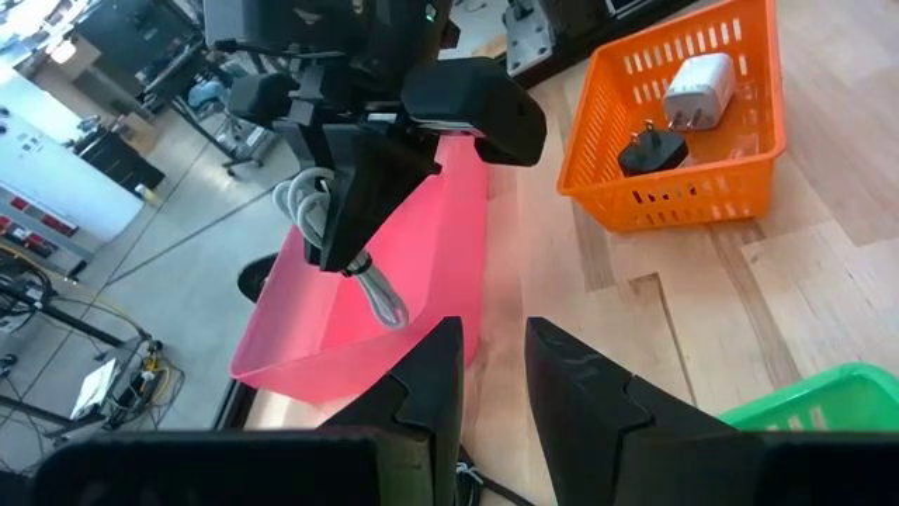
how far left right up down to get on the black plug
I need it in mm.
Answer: right 105 mm, then up 24 mm
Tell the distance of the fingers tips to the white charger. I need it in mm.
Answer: 259 mm
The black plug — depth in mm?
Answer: 271 mm
